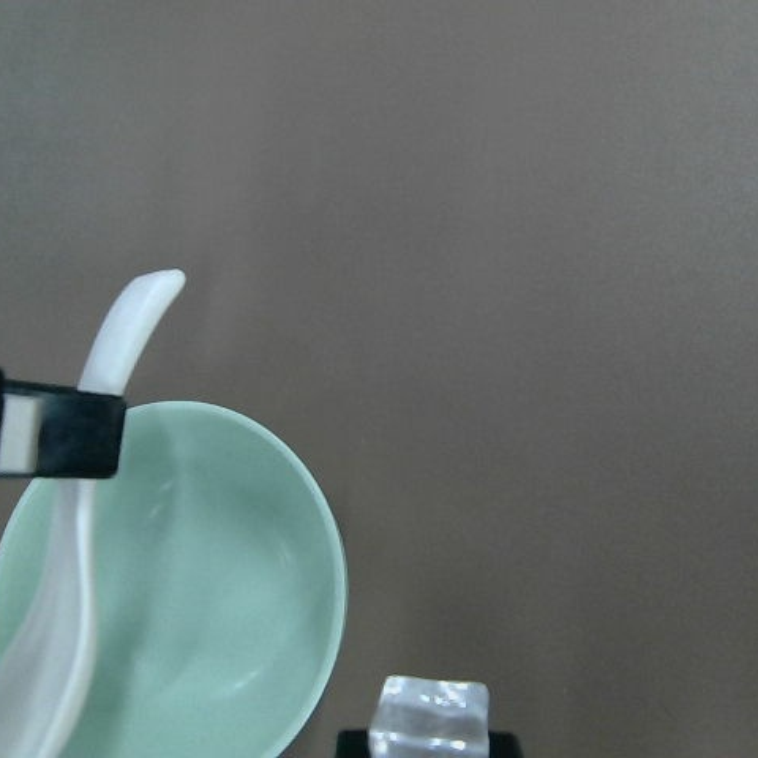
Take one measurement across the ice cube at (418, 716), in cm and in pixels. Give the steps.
Actual size: about 2.1 cm
Edges: (373, 716), (487, 716)
Size in pixels = 487 - 373 = 114 px
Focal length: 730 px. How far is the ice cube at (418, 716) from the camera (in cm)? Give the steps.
Distance from the camera = focal length * actual size / size in pixels = 730 * 2.1 / 114 = 13.4 cm
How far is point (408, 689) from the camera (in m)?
0.140
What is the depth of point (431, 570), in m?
0.285
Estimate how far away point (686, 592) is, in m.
0.263
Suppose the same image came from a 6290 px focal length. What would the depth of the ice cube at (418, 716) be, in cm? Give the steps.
Distance from the camera = focal length * actual size / size in pixels = 6290 * 2.1 / 114 = 115.9 cm
